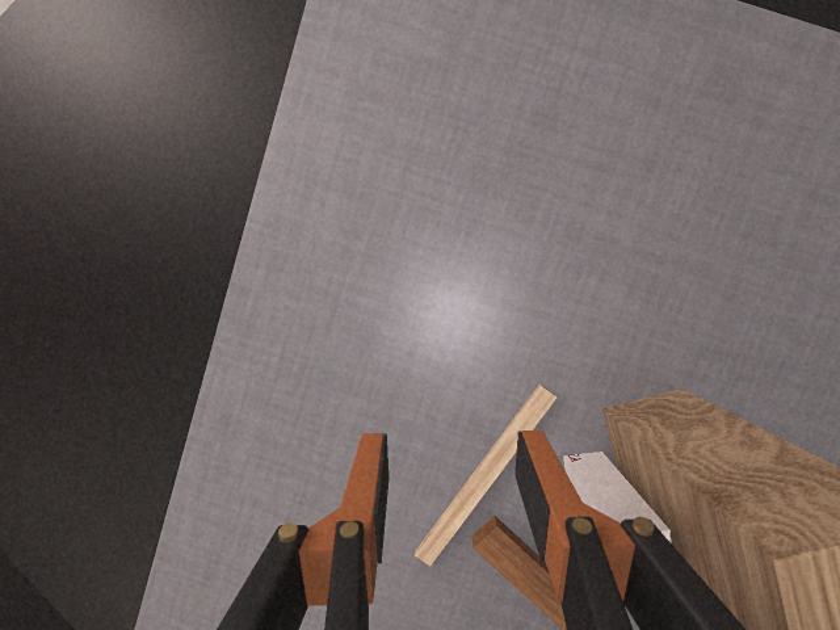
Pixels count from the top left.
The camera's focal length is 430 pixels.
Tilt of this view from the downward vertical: 7°
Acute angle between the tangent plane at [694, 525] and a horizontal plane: 90°
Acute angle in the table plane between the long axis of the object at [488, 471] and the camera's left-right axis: 56°
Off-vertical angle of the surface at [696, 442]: 0°
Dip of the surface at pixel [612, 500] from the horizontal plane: 90°
